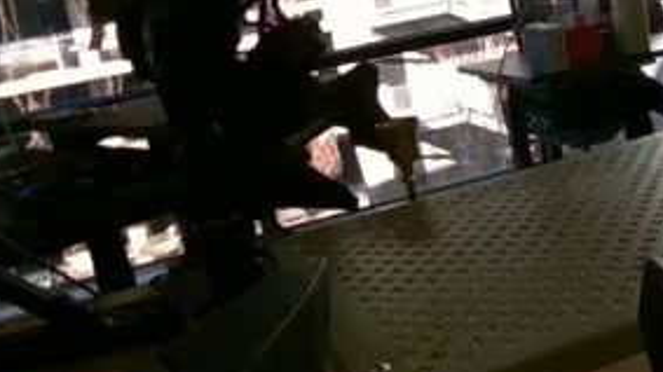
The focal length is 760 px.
Is the camera more than 6000 mm away from the spot at pixel (413,50)?
Answer: No.
distance from camera to the spot at pixel (645,246)? Tell me briefly.
Answer: Estimated at 318 mm.
what depth is the spot at pixel (286,134) at
Tell me briefly.
Answer: Close to 596 mm.
Of the spot at pixel (333,338) and the spot at pixel (43,69), which sits deeper in the scene? Answer in a sentence.
Answer: That's the spot at pixel (43,69).
